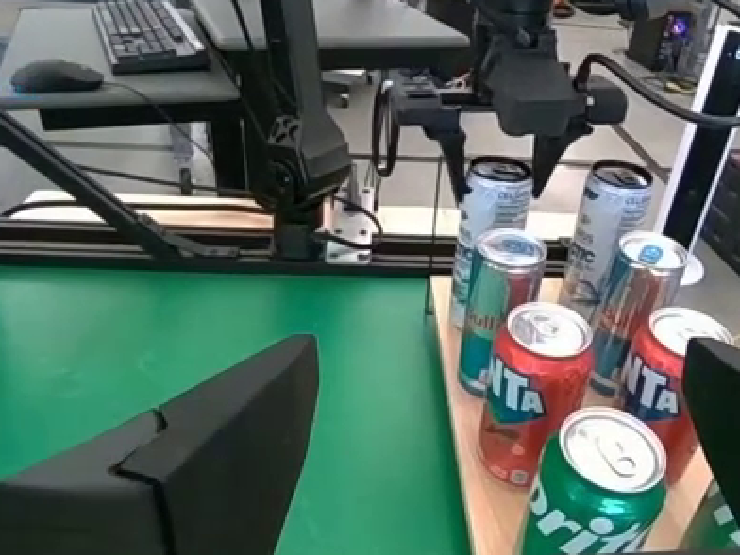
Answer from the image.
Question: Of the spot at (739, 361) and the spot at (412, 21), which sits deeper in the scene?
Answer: spot at (412, 21)

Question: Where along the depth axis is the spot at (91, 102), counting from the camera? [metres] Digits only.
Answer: 0.983

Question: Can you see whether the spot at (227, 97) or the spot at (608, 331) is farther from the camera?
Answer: spot at (227, 97)

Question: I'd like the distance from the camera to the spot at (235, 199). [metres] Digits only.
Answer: 0.838

